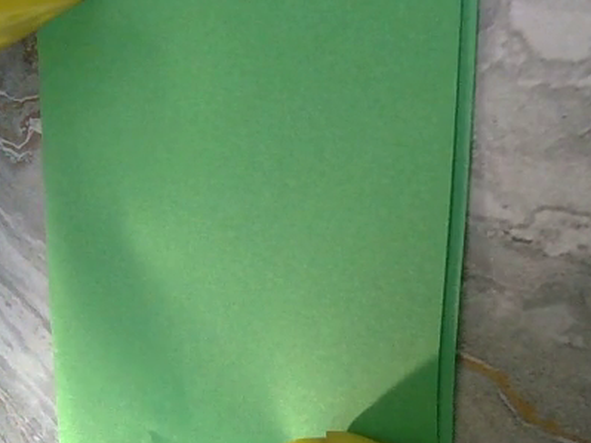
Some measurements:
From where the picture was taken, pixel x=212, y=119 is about 4 in away.
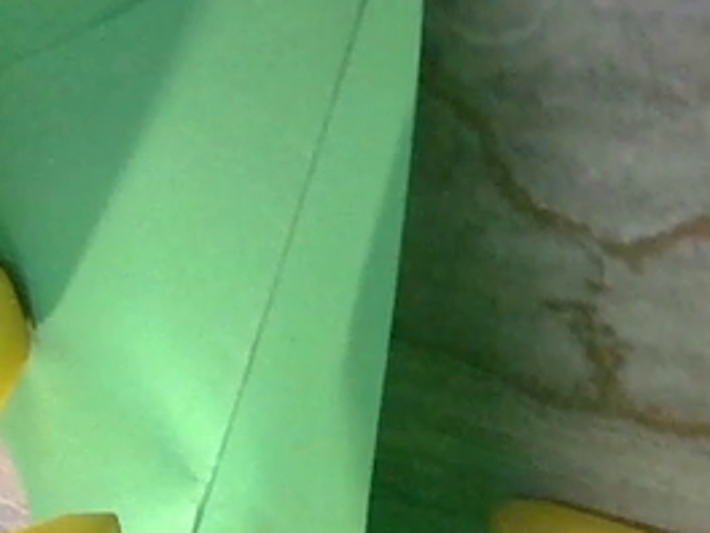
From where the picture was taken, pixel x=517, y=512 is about 4 in away.
